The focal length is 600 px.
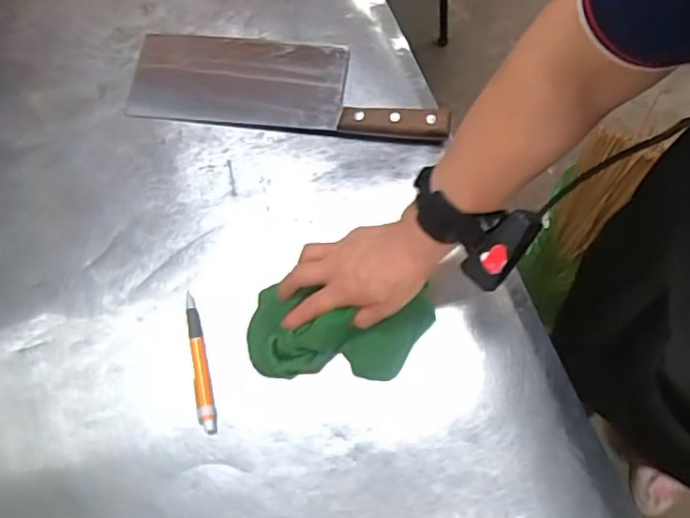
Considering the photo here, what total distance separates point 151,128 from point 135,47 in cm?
10.9

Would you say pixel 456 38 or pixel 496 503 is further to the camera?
pixel 456 38

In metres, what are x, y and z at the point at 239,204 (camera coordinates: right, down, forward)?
(-0.106, -0.056, 0.630)

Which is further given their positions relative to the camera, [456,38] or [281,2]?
[456,38]

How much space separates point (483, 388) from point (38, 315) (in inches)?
16.31

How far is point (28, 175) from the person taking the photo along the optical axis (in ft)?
2.141

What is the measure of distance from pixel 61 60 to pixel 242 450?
0.473 meters

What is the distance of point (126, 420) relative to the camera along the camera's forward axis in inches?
21.86

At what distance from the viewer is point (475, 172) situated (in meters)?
0.423

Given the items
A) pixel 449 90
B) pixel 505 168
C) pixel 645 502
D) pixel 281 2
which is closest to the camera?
pixel 505 168

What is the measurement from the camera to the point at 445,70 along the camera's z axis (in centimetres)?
141.4

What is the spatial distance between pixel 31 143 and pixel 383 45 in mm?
388

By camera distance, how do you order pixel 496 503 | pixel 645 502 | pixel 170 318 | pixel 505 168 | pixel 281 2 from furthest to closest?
pixel 645 502, pixel 281 2, pixel 170 318, pixel 496 503, pixel 505 168

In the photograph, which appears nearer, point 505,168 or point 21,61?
point 505,168

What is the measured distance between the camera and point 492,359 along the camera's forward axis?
53.9 cm

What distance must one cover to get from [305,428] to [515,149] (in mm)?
308

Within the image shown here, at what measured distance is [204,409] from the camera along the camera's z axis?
54.4 centimetres

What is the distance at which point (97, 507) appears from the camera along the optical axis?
0.531 meters

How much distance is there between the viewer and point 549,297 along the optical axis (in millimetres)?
1082

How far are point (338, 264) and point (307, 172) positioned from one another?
0.460 ft

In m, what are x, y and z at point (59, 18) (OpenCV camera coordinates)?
(-0.321, -0.273, 0.716)

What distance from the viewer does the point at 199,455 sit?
21.34 inches

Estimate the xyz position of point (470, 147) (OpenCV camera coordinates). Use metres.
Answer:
(0.089, -0.079, 0.417)
